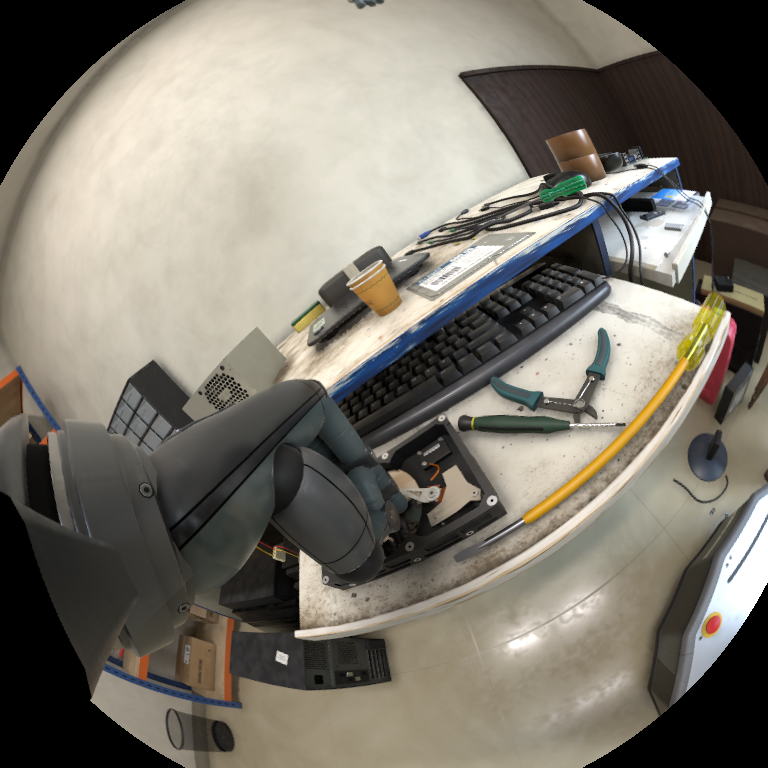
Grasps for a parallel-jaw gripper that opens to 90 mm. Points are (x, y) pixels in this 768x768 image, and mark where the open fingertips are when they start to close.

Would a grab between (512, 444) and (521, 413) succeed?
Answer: Yes

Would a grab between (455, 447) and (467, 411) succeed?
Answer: No

